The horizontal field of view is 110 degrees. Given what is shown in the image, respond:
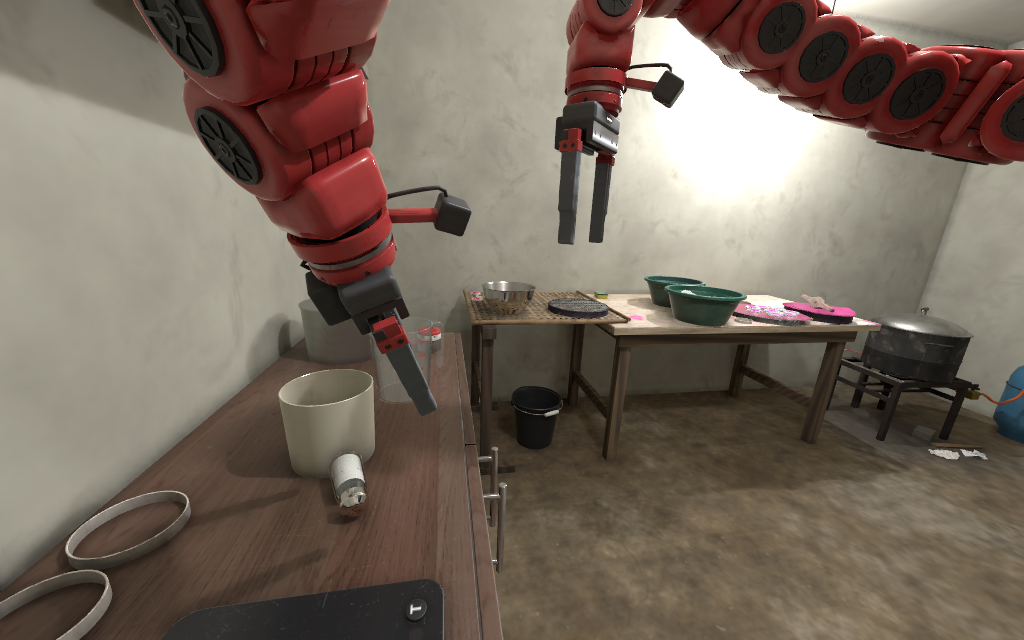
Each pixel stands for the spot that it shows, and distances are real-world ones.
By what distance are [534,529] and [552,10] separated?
2.545 metres

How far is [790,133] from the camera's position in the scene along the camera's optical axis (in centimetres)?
234.1

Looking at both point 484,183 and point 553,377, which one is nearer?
point 484,183

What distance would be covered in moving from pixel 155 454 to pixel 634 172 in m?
2.401

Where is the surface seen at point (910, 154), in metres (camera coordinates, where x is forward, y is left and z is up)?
(2.542, -2.818, 1.170)

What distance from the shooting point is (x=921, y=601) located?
1.232 m

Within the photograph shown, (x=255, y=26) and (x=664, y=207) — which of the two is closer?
(x=255, y=26)

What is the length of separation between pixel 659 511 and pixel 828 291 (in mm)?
2353

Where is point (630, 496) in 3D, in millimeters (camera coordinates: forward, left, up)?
(1656, -546, -813)

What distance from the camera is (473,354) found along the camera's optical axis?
7.313 ft

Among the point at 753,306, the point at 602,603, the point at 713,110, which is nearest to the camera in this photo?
the point at 602,603

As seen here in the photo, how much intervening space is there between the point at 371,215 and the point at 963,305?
4.229 m

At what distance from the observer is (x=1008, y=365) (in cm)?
246.6

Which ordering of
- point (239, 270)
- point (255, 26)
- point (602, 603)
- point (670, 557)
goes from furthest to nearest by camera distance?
point (670, 557), point (602, 603), point (239, 270), point (255, 26)

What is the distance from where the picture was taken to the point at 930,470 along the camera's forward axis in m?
1.934

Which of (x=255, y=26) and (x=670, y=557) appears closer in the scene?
(x=255, y=26)

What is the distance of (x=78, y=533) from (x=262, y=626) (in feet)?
0.879

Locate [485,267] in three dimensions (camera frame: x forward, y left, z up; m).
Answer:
(2.218, 0.163, 0.324)

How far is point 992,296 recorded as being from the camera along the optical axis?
8.319 feet

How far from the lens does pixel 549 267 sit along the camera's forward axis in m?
2.291

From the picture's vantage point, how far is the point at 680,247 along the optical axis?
2416 mm

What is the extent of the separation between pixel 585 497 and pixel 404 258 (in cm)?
159.4

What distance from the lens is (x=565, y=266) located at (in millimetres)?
2308
